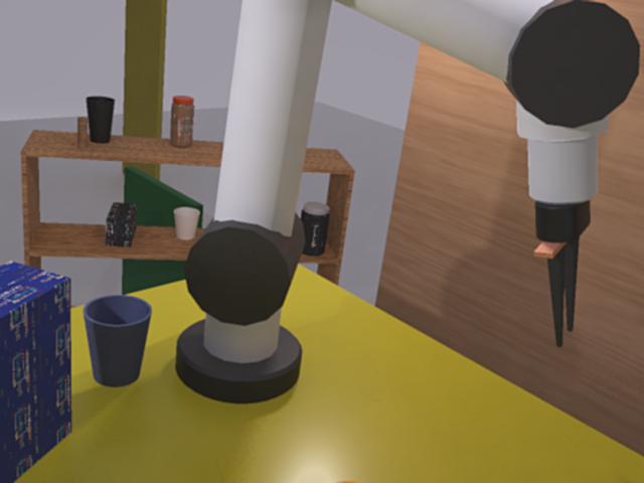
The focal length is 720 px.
Q: What distance is the cup at (117,341) from the camera at (inches)? Tell me briefly.
A: 29.1 inches or so.
Q: Distance of the point at (57,337) from camera < 50 inches? Reply YES or NO.
A: YES
Q: the depth at the point at (67,318) (inches)? Tell me briefly.
A: Roughly 25.2 inches.
Q: what is distance of the point at (94,436) to the camera
[inches] Tell me briefly.
A: Close to 27.2 inches.
Q: Identify whichever of the point at (452,168) and the point at (6,354) lies farther from the camera. Tell me briefly.
A: The point at (452,168) is more distant.
Q: please estimate depth for the point at (535,106)
[inches] Tell me briefly.
A: Depth: 25.1 inches.
Q: Need depth of the point at (189,314) from the camera. [inches] Tell me briefly.
A: 36.9 inches, roughly.
